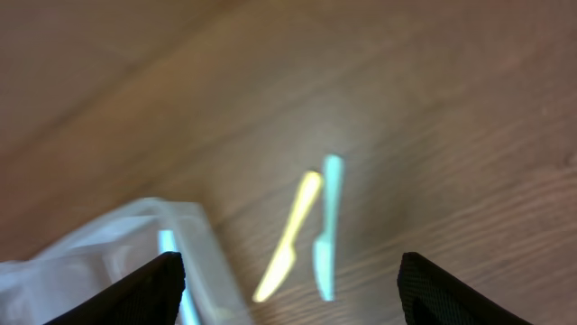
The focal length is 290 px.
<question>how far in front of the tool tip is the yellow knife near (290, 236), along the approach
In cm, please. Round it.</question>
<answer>22 cm</answer>
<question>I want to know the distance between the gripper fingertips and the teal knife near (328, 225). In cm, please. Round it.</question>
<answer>27 cm</answer>
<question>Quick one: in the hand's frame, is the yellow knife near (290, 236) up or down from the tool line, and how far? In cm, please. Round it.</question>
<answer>down 17 cm</answer>
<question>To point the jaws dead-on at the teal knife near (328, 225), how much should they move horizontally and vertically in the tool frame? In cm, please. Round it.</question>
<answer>right 5 cm, down 15 cm</answer>
